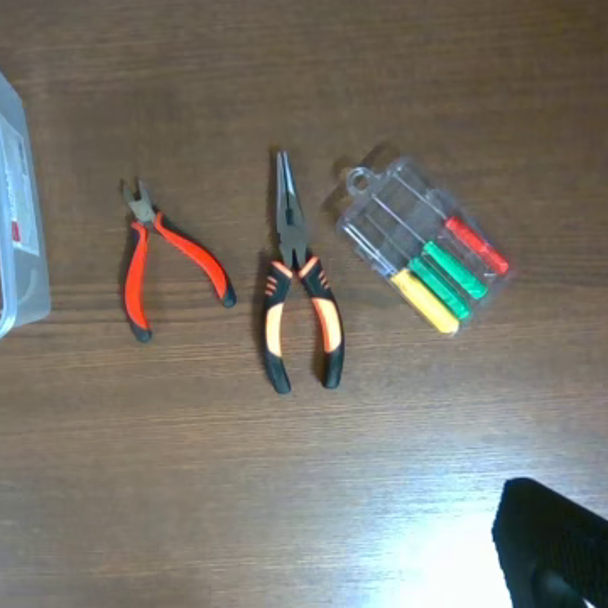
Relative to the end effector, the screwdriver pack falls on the right.
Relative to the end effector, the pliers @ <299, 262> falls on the right.
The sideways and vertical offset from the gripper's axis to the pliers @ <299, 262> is 4.4 cm to the right and 6.3 cm down.
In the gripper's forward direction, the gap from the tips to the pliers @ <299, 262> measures 28.8 cm.
